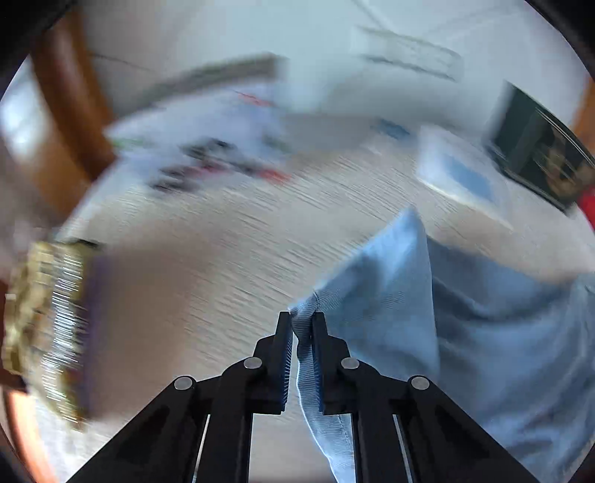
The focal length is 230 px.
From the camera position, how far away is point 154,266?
203 mm

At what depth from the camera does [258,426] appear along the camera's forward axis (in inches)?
5.18

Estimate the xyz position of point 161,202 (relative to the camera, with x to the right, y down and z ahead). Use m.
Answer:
(-0.173, -0.066, 0.247)

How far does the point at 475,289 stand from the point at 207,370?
0.797 feet

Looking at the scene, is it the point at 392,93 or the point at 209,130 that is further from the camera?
the point at 392,93

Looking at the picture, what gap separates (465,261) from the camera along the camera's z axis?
0.591ft

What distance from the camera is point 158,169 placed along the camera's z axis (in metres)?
0.221

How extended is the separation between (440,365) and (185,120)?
1.027ft

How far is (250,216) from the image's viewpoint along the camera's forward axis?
224 mm

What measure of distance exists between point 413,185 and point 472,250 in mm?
101

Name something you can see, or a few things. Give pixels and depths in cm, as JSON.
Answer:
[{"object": "white printed box", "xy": [208, 148], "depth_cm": 21.1}, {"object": "trousers", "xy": [391, 297], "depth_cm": 16.4}, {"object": "white-blue packet", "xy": [461, 174], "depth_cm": 23.4}]

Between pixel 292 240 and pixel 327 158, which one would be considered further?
pixel 327 158

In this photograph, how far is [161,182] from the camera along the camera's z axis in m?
0.240

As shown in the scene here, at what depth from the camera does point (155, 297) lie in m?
0.186

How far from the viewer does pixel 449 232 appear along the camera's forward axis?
20.1cm

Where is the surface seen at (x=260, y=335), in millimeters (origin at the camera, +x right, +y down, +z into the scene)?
(-29, 62, 167)

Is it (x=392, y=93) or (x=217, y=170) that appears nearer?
(x=217, y=170)

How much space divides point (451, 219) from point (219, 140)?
261 mm
